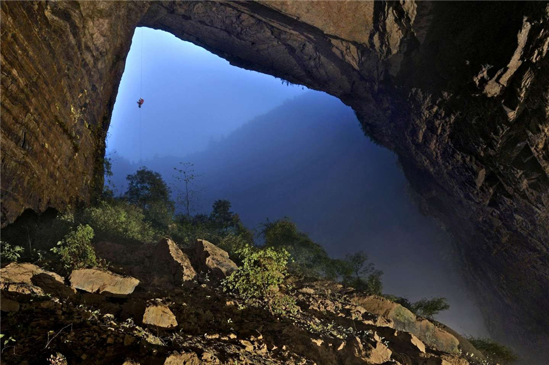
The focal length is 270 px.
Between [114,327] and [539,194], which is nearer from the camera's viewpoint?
[114,327]

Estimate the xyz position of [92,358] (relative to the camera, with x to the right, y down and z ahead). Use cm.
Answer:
(-268, 260, 398)

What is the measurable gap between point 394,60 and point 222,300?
67.3ft

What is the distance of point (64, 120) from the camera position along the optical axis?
11.5 meters

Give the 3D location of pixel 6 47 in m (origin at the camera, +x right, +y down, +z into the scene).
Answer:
(-7.76, -3.90, 7.84)

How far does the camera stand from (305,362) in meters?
5.90

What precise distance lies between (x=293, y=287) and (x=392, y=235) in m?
56.5

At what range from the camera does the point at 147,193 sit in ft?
82.1

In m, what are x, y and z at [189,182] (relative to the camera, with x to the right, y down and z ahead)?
(-9.25, -0.03, 29.62)

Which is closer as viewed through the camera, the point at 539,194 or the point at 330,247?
the point at 539,194

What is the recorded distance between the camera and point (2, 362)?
3678 millimetres

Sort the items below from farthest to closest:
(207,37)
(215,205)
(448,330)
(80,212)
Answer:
(215,205), (207,37), (80,212), (448,330)

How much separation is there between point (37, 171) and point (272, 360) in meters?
10.3

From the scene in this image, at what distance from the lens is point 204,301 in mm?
7875

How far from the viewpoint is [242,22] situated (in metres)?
21.1

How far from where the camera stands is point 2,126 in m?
7.83

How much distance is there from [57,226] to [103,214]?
3.21 metres

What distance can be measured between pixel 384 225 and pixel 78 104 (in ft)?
208

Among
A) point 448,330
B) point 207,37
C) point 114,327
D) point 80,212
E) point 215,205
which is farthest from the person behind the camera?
point 215,205

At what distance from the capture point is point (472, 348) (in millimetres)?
11180

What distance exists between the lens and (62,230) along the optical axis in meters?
10.4

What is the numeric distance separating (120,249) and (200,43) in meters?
21.7
